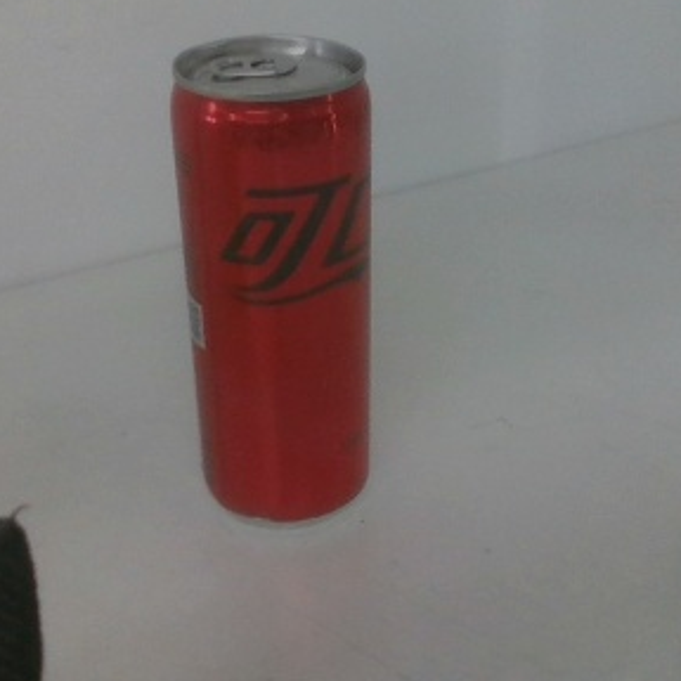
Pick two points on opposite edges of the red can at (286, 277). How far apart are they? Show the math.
True size ≈ 5.2 cm
Opposite edges: (187, 285), (368, 271)
Size in pixels = √((368 − 187)² + (285 − 271)²) = 182 px
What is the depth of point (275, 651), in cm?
30.7
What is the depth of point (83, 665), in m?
0.305
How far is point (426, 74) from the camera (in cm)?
57.6
